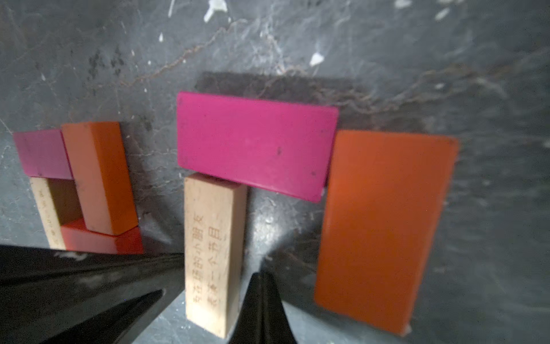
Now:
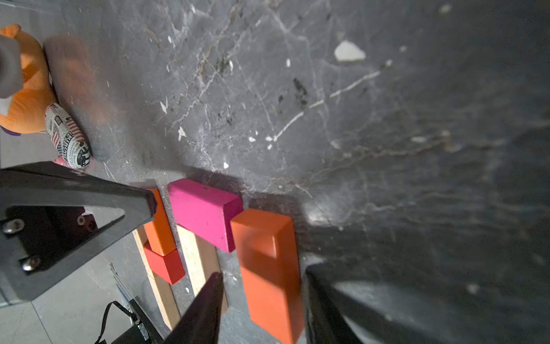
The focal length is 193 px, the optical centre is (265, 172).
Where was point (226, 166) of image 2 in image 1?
[317, 60]
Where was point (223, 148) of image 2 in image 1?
[321, 25]
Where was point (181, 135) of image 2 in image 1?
[215, 9]
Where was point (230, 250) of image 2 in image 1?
[323, 198]
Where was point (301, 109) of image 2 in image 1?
out of view
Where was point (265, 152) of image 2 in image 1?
[429, 25]
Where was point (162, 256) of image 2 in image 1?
[113, 236]
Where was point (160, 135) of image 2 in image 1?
[154, 14]
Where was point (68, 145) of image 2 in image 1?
out of view
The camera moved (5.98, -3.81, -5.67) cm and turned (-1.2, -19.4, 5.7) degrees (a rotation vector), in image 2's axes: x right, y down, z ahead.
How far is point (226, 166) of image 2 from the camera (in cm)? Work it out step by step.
Match in image 1: (317, 60)
Lens distortion: small, but non-square pixels can throw off triangulation
Estimated depth ≈ 11.5 cm
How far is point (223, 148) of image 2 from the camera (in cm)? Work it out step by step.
Match in image 1: (321, 25)
Lens distortion: small, but non-square pixels can throw off triangulation
Estimated depth ≈ 11.3 cm
